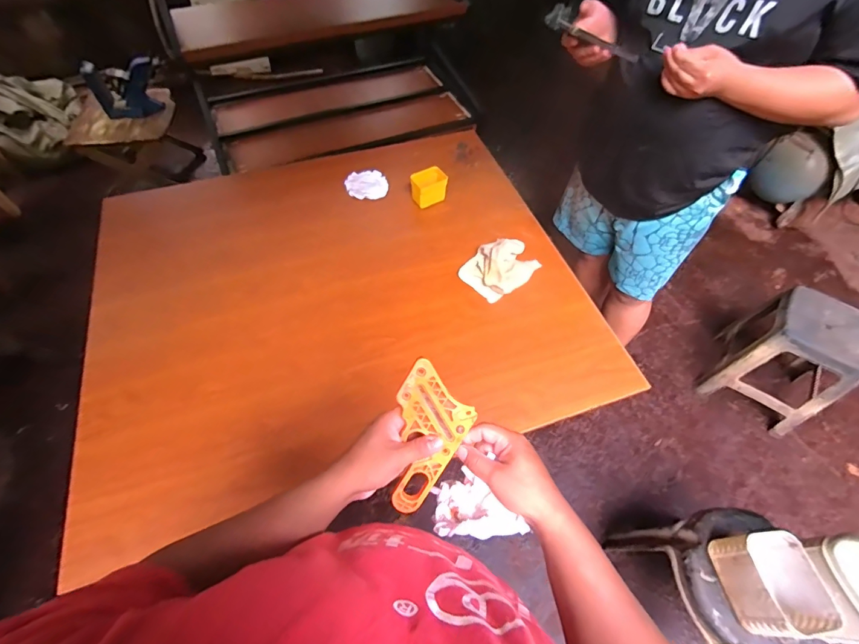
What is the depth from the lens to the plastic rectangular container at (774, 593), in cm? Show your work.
Edge pixels: (708, 555), (858, 555)
True size across the view ~ 30.9 cm
Apparent size = 858 - 708 = 150 px
Focal length ~ 410 px
Distance from the camera = focal length * true size / apparent size = 410 * 30.9 / 150 = 84.5 cm
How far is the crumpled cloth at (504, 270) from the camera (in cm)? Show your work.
Edge pixels: (524, 242), (476, 292)
True size across the view ~ 20.6 cm
Apparent size = sqrt((524 - 476)**2 + (292 - 242)**2) = 69 px
Distance from the camera = focal length * true size / apparent size = 410 * 20.6 / 69 = 122.4 cm
